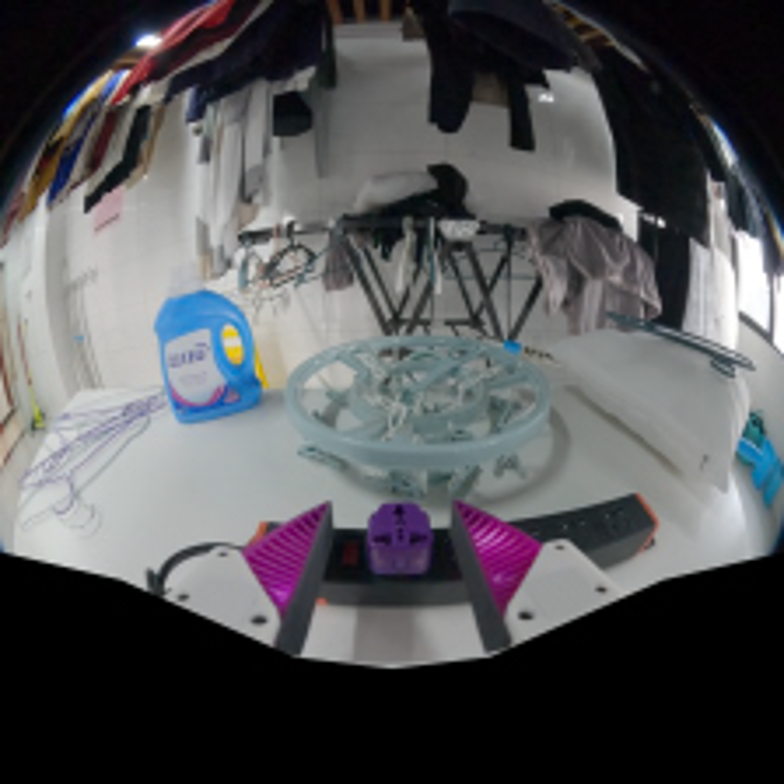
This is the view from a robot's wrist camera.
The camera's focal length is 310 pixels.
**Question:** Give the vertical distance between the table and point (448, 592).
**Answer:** about 0.03 m

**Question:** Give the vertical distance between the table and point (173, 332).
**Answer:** about 0.14 m

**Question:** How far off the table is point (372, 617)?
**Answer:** about 0.00 m

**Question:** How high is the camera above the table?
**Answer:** about 0.21 m

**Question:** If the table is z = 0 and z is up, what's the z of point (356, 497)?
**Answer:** about 0.00 m

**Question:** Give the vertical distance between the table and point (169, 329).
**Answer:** about 0.15 m

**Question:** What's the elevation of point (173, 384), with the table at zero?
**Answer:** about 0.07 m

